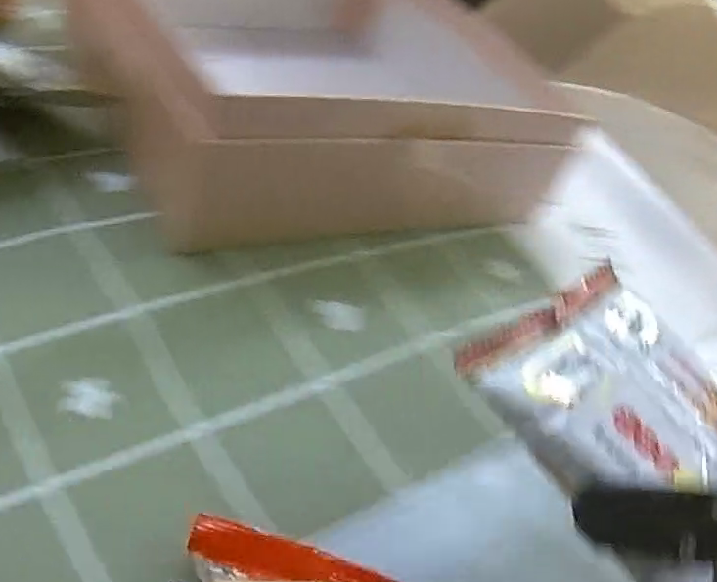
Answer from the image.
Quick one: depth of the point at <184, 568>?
The depth is 18.1 cm.
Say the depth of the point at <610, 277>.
I'd say 22.2 cm.
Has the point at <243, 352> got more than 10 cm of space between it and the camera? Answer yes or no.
yes
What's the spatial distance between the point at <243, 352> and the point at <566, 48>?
I get 71.5 cm.
